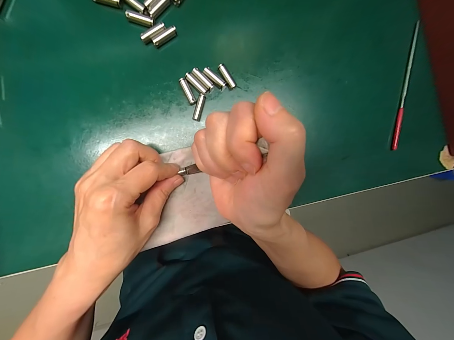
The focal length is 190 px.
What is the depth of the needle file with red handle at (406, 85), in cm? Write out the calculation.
Opposite edges: (417, 20), (393, 150)
Actual size: about 14.5 cm
Size in pixels = sqrt((417 - 393)^2 + (150 - 20)^2) = 132 px
Depth = focal length * actual size / size in pixels = 190 * 14.5 / 132 = 20.9 cm
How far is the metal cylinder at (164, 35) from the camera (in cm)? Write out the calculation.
Opposite edges: (153, 44), (176, 28)
Actual size: about 2.6 cm
Size in pixels = sqrt((176 - 153)^2 + (44 - 28)^2) = 28 px
Depth = focal length * actual size / size in pixels = 190 * 2.6 / 28 = 17.6 cm
